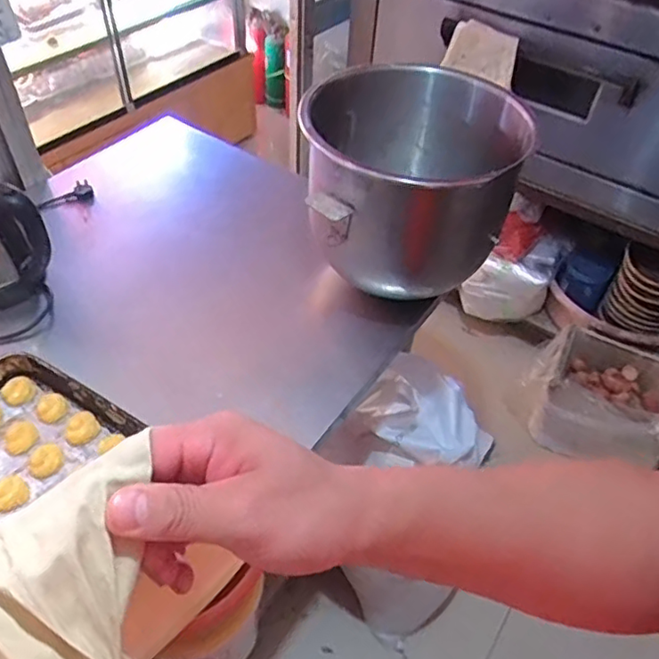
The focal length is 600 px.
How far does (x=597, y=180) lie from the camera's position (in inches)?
66.02

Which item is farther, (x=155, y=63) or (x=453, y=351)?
(x=155, y=63)

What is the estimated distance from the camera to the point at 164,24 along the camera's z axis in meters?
2.444

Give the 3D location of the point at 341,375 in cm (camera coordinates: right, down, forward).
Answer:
(2.0, 7.6, 99.7)

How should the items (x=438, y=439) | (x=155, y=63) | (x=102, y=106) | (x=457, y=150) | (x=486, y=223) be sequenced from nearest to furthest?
1. (x=486, y=223)
2. (x=457, y=150)
3. (x=438, y=439)
4. (x=102, y=106)
5. (x=155, y=63)

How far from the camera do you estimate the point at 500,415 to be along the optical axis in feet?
6.484

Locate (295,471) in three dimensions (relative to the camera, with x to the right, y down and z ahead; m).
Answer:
(-0.015, 0.064, 0.269)

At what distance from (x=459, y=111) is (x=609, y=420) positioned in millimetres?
1037

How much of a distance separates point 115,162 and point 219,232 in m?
0.327

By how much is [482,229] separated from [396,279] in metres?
0.155

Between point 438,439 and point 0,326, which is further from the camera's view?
point 438,439

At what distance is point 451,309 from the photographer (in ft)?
6.840

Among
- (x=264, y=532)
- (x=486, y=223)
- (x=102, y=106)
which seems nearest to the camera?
(x=264, y=532)

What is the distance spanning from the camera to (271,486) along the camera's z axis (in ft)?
0.857

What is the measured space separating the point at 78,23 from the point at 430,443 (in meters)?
1.886

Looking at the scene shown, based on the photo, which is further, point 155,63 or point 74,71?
point 155,63

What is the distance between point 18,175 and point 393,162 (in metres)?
0.715

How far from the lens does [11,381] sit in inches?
32.48

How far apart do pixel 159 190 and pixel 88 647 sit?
1113 millimetres

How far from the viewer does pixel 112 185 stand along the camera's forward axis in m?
1.219

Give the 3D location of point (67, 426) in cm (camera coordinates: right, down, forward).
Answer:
(-34.9, 12.9, 79.8)

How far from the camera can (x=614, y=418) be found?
1.613 m

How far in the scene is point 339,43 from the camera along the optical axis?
2127 millimetres
